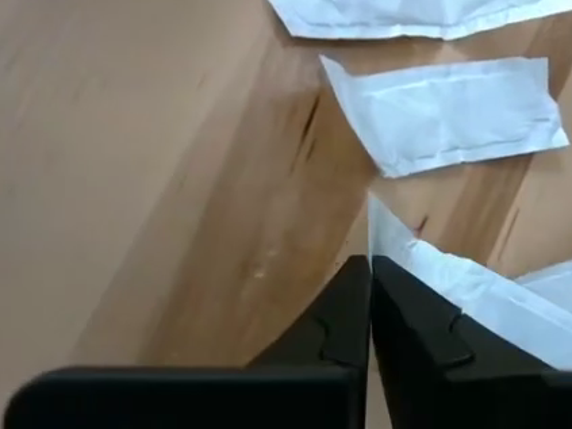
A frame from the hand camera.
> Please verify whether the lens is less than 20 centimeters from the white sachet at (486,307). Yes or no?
yes
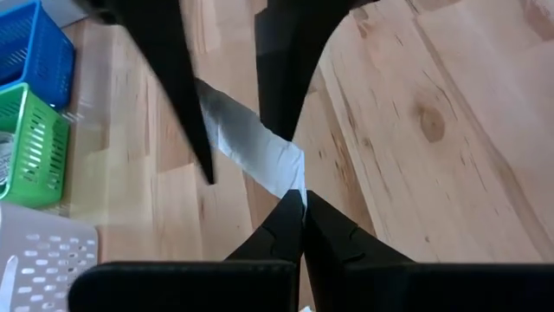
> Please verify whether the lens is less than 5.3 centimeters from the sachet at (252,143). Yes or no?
no
